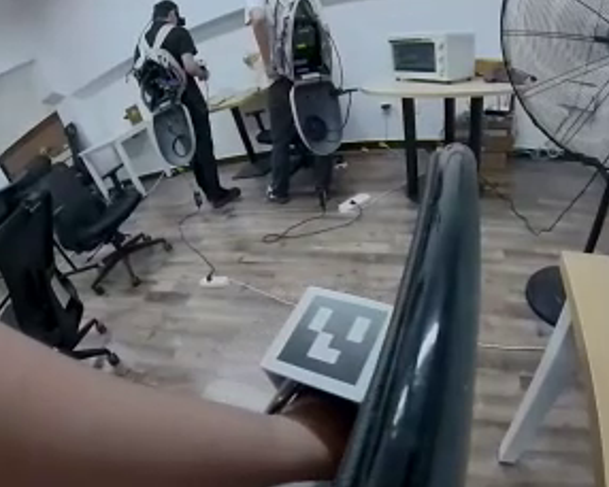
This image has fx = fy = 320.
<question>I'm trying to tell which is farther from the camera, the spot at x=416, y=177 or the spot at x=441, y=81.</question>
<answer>spot at x=416, y=177</answer>
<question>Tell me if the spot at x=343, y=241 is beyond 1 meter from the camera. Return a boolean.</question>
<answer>true</answer>
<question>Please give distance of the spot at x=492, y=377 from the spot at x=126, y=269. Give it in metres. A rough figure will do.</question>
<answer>2.5</answer>
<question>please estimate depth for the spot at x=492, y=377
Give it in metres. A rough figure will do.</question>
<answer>1.0</answer>
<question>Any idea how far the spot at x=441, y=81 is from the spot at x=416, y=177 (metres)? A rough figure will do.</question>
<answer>0.7</answer>
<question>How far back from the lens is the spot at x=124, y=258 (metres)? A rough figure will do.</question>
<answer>2.5</answer>
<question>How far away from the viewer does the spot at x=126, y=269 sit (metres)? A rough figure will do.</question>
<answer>2.4</answer>
